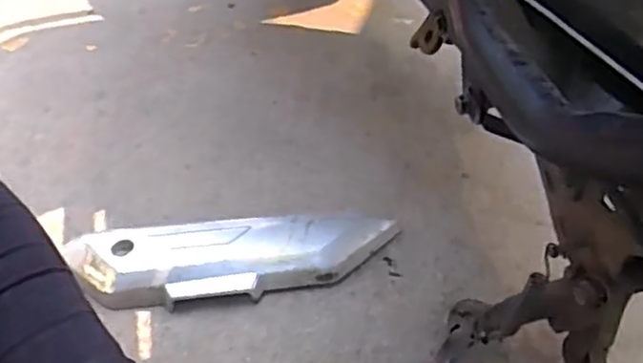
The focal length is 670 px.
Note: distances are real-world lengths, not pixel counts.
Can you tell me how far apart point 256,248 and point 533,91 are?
406 mm

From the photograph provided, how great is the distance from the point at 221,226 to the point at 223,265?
2.13 inches

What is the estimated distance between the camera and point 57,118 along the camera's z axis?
849 millimetres

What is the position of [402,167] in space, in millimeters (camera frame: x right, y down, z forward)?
(92, -16, 764)

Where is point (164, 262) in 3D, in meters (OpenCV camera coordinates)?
(-0.149, 0.076, 0.636)

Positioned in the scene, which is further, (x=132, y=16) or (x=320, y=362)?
(x=132, y=16)

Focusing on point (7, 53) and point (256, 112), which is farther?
point (7, 53)

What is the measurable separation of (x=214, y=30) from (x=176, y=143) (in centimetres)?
27.0

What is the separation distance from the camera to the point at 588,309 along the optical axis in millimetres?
450

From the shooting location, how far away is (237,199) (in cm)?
74.0

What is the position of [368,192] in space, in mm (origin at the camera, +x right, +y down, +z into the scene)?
(52, 12, 743)

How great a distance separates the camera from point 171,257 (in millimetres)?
640

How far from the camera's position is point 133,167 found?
2.546 feet

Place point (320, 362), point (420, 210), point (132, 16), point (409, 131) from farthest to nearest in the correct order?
point (132, 16)
point (409, 131)
point (420, 210)
point (320, 362)

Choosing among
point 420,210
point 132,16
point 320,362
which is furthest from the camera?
point 132,16

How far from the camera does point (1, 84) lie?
90.9 centimetres

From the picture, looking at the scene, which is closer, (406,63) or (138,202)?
(138,202)

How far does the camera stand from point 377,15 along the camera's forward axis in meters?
1.027

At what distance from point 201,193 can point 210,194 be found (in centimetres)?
1.0

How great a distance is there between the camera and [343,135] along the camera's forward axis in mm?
815

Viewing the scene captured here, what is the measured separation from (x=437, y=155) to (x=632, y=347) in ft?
0.965

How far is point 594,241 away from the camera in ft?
1.418

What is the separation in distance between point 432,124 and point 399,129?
4.3 cm
